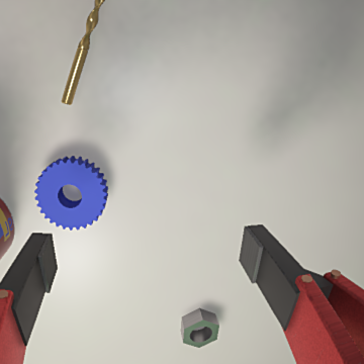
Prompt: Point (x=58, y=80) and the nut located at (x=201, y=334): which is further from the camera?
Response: The farther one is the nut located at (x=201, y=334).

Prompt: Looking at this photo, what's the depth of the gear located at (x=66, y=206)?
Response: I'd estimate 0.196 metres.

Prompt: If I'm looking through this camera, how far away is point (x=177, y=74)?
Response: Roughly 0.199 metres from the viewpoint.

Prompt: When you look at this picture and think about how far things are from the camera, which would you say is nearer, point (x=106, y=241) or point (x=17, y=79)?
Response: Looks like point (x=17, y=79).

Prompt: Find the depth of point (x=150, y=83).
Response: The camera is 0.197 metres from point (x=150, y=83).

